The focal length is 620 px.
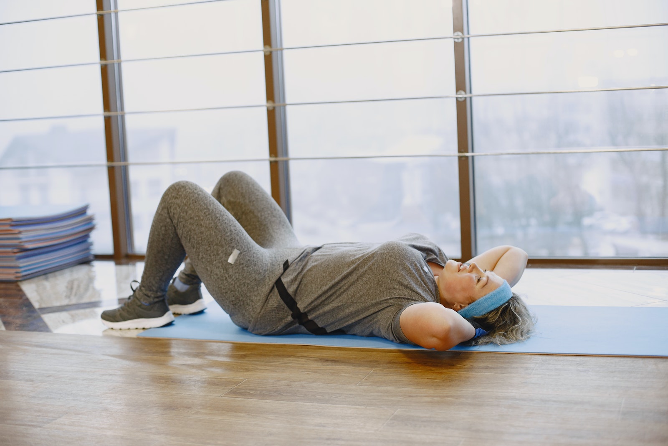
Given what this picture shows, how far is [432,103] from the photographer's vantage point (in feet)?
9.85

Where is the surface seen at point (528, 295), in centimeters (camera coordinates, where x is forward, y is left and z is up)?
(223, -70, -26)

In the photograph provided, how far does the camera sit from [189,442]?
121cm

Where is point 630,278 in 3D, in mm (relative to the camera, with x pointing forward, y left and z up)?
(2457, -1181, -220)

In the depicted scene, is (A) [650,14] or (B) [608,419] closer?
(B) [608,419]

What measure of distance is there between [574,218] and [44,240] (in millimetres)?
2595

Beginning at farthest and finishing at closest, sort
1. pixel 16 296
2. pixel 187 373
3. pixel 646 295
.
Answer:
pixel 16 296 > pixel 646 295 > pixel 187 373

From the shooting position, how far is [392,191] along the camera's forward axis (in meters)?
3.13

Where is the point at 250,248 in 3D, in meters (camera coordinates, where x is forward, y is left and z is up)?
(1.87, 0.25, -0.08)

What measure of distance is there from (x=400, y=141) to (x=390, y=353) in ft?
5.18

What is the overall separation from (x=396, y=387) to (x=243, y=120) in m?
2.16

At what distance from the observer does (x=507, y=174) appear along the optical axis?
2.93 metres

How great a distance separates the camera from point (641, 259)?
272 centimetres

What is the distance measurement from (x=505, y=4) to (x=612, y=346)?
181cm

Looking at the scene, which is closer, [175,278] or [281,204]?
[175,278]

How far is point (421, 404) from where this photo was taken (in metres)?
1.33

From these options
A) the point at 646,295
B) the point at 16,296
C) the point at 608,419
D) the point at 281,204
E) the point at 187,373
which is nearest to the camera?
the point at 608,419

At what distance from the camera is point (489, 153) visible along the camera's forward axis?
9.30 ft

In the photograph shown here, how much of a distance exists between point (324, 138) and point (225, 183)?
41.6 inches

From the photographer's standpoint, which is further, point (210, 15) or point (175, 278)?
point (210, 15)

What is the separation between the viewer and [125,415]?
1359 mm

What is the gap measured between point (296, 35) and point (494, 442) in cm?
250

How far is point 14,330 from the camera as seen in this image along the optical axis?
2.11 metres
